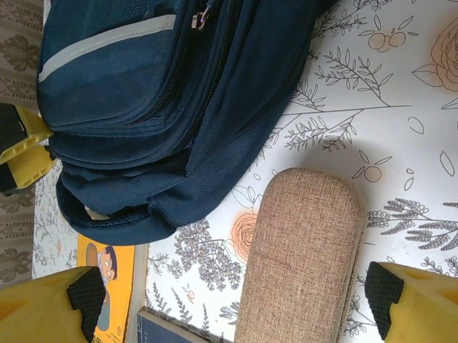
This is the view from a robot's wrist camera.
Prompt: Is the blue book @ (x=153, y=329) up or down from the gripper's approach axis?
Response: down

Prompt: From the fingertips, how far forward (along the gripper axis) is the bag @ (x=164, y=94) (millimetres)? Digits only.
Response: 104

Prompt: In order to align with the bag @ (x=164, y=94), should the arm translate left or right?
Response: left

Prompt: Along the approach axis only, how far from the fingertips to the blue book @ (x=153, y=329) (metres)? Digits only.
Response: 0.11

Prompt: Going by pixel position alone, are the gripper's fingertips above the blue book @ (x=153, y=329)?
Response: yes

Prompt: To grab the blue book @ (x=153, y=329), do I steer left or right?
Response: left

